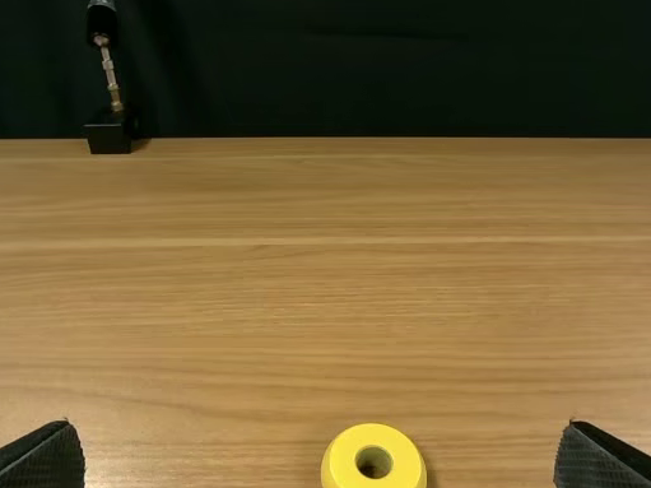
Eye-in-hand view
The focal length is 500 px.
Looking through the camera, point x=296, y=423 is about 26.5 cm away.
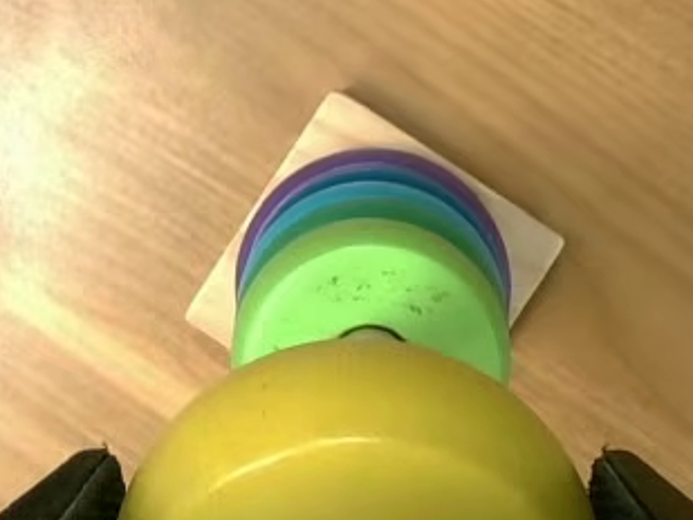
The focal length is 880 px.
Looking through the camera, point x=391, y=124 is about 27.4 cm away.
